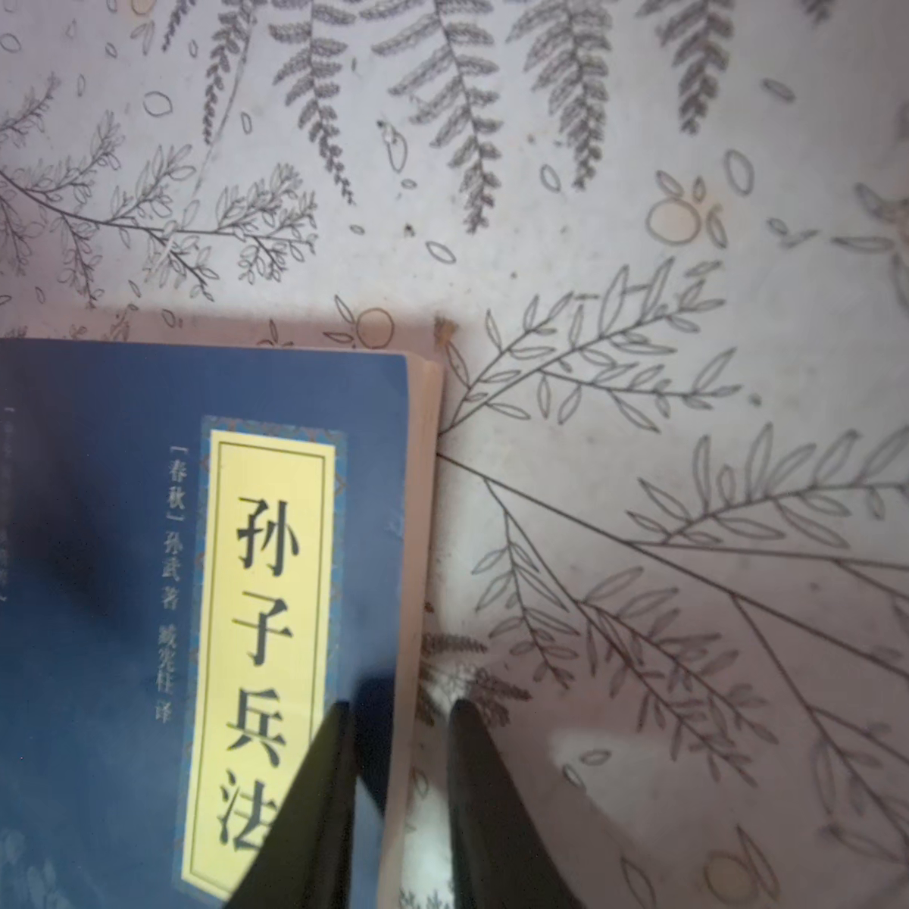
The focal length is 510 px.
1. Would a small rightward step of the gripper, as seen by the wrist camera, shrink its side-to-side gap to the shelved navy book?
no
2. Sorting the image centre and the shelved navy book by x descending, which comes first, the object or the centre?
the centre
